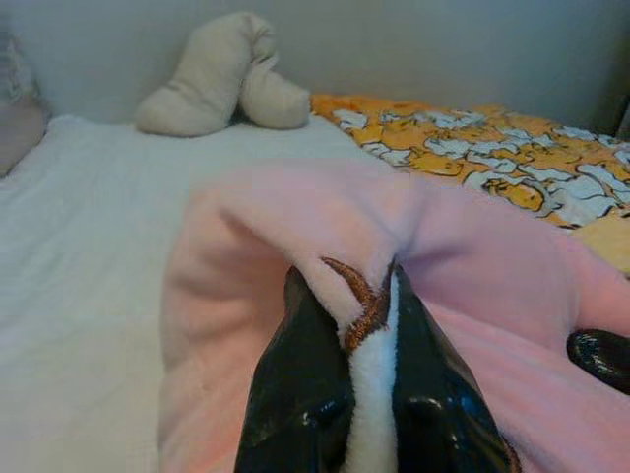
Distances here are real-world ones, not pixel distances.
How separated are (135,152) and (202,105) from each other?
0.206 metres

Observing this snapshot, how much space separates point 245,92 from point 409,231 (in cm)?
102.0

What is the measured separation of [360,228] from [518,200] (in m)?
0.733

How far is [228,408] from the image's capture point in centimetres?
10.7

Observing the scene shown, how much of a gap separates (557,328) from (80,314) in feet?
1.529

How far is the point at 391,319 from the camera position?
64 millimetres

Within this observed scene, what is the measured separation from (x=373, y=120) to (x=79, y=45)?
0.773 meters

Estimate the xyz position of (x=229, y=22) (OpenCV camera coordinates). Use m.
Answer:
(-0.216, -0.530, 0.980)

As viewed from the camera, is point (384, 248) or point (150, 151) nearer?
point (384, 248)

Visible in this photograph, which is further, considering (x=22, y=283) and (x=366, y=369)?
(x=22, y=283)

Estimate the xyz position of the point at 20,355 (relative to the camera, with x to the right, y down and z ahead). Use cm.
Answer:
(-28.7, 11.3, 38.7)

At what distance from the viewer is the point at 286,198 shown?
98mm

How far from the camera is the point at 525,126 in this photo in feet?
3.900

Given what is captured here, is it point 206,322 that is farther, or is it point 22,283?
point 22,283

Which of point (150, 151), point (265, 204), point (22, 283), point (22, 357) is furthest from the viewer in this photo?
point (150, 151)

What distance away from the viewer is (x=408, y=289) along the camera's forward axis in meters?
0.070

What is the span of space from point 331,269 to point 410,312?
0.015 m

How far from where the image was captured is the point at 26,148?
2.815 feet

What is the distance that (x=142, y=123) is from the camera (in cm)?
95.1

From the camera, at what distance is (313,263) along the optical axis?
7.3cm

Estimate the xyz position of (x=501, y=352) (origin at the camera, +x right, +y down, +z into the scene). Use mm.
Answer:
(44, 27, 96)

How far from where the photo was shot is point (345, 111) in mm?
1179

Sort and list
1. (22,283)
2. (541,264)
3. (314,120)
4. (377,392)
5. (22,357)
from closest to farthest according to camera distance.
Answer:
(377,392), (541,264), (22,357), (22,283), (314,120)
